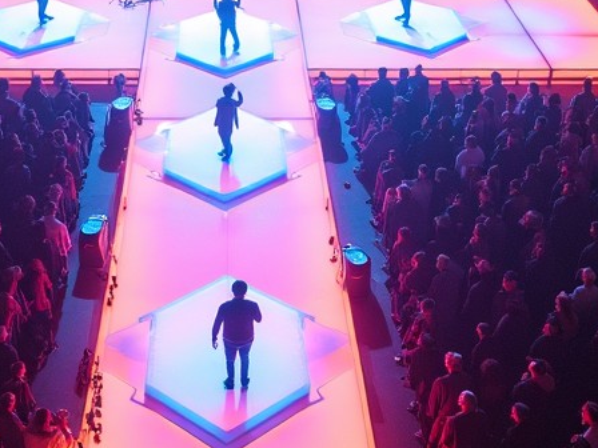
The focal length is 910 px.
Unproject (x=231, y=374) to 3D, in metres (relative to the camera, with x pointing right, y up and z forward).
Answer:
(-0.65, -1.40, 8.75)

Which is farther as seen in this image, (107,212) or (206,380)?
(107,212)

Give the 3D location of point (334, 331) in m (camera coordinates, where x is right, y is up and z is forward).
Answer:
(0.35, -1.11, 9.78)

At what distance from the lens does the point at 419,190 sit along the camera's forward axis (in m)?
10.1

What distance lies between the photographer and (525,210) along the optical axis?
9.89 metres

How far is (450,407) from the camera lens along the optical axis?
24.4ft

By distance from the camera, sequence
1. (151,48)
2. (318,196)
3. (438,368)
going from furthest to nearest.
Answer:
1. (151,48)
2. (318,196)
3. (438,368)

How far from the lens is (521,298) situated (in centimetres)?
805

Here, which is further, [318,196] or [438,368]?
[318,196]

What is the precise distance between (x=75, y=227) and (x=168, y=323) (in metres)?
2.28

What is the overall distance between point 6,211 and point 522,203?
18.6 feet

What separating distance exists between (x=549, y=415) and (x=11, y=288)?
4825mm

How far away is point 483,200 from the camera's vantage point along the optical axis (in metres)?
9.51

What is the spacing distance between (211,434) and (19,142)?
4.31 metres

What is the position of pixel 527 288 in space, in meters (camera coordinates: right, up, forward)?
(2.23, -0.61, 9.28)

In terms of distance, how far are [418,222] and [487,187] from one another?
2.77 feet

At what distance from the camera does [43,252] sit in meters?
9.47

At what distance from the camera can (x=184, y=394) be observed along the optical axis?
879cm

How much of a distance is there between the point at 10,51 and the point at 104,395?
29.2 ft

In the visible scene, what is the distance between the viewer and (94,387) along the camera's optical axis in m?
8.71

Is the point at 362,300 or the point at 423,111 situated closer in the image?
the point at 362,300

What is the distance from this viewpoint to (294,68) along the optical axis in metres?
15.5

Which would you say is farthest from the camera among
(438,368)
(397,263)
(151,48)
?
(151,48)
